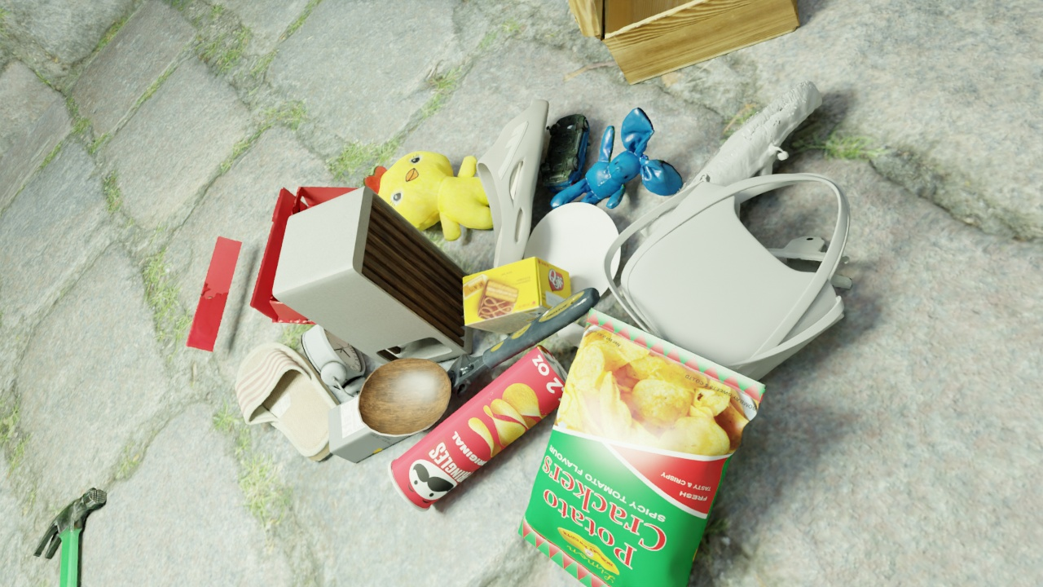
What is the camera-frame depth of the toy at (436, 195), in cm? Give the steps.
Edge pixels: (364, 182), (482, 182)
Physical size parallel to the image plane ≈ 16.7 cm
Apparent size = 482 - 364 = 118 px
Focal length ≈ 750 px
Distance = focal length × physical size / apparent size = 750 × 16.7 / 118 = 106.1 cm
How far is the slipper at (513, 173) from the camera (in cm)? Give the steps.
Edge pixels: (532, 101), (502, 265)
Physical size parallel to the image plane ≈ 21.7 cm
Apparent size = √((532 - 502)² + (265 - 101)²) = 167 px
Distance = focal length × physical size / apparent size = 750 × 21.7 / 167 = 97.5 cm
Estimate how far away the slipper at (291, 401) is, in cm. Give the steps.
Edge pixels: (237, 370), (328, 424)
Physical size parallel to the image plane ≈ 14.9 cm
Apparent size = √((328 - 237)² + (424 - 370)²) = 106 px
Distance = focal length × physical size / apparent size = 750 × 14.9 / 106 = 105.4 cm
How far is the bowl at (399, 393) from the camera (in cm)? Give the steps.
Edge pixels: (357, 397), (451, 397)
Physical size parallel to the image plane ≈ 10.9 cm
Apparent size = 451 - 357 = 94 px
Distance = focal length × physical size / apparent size = 750 × 10.9 / 94 = 87.0 cm
